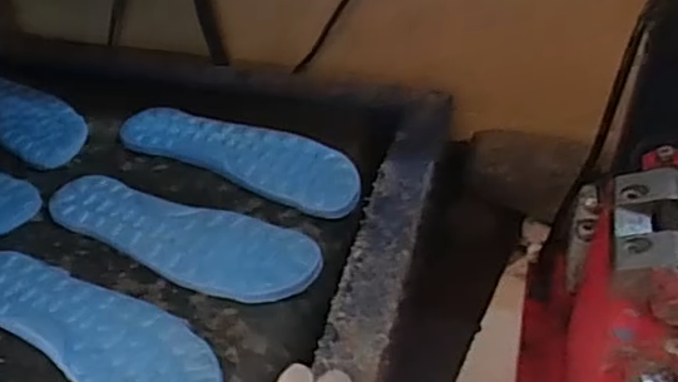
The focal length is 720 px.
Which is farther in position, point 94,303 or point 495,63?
point 495,63

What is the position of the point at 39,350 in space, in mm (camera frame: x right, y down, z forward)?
(-211, 113, 490)

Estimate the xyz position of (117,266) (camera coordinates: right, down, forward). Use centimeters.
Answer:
(-17.5, 6.0, 55.3)

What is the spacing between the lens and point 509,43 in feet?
2.261

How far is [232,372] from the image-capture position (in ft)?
1.572

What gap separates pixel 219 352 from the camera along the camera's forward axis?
49.0cm

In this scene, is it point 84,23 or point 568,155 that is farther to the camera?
point 84,23

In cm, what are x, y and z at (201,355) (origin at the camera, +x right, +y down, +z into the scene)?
(-9.3, 11.0, 47.9)

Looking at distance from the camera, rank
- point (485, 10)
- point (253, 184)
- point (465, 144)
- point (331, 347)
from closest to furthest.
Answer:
1. point (331, 347)
2. point (253, 184)
3. point (485, 10)
4. point (465, 144)

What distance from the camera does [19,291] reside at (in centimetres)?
52.1

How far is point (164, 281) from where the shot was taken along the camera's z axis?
53.8cm

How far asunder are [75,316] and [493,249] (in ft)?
1.255

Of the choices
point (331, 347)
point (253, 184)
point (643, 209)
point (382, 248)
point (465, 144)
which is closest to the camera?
point (643, 209)

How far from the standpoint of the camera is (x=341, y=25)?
70.7 centimetres

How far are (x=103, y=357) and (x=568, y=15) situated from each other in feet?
1.594

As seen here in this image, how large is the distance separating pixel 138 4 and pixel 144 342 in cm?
42.6

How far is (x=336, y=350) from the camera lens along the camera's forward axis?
0.485m

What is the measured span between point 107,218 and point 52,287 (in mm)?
77

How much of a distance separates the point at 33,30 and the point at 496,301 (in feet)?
1.982

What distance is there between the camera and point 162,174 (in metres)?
0.636

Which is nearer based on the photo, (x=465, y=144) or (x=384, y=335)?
(x=384, y=335)

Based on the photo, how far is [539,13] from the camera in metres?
0.667

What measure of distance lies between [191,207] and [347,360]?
191 millimetres
